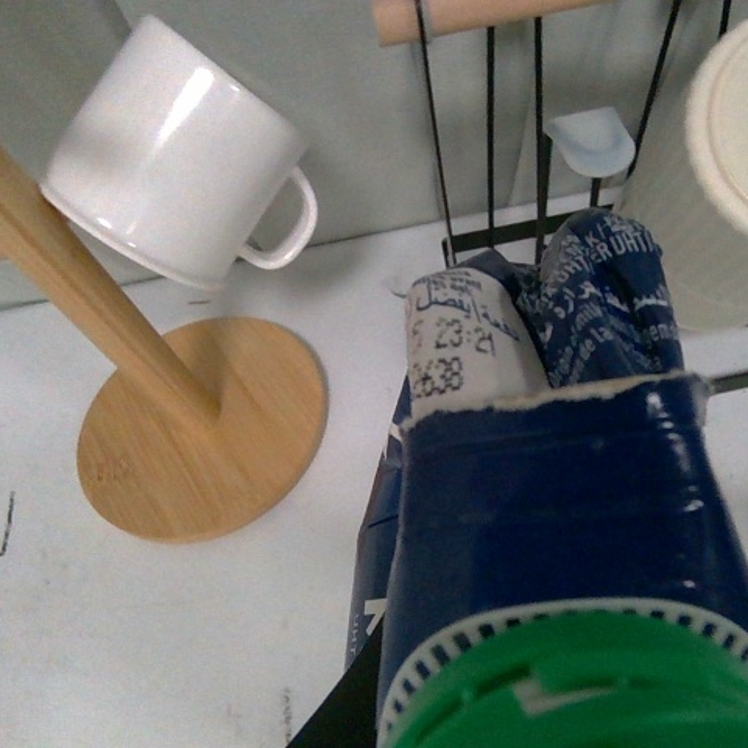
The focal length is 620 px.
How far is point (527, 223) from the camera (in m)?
0.360
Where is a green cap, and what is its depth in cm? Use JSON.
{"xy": [594, 678], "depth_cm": 5.1}
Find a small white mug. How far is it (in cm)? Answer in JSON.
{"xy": [172, 159], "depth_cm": 19.6}
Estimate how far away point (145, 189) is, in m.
0.196
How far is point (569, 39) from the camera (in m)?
0.260
